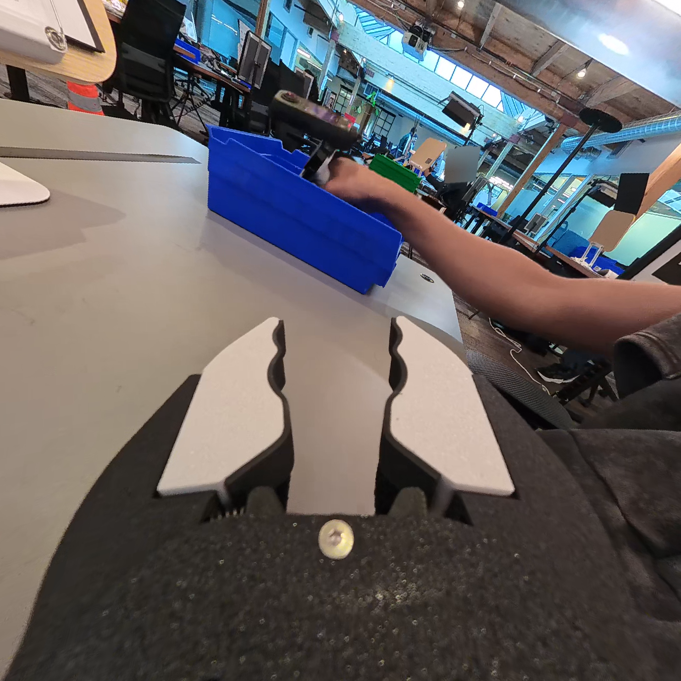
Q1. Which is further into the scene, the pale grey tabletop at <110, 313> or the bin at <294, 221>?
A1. bin

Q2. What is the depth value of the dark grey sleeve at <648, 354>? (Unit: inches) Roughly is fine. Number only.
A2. 11

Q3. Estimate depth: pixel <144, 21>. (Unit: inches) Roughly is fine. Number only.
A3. 77

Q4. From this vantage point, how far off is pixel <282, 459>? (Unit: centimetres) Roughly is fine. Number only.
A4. 7

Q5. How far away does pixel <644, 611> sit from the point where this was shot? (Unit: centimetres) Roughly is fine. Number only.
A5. 17

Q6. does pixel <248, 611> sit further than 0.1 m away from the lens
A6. no

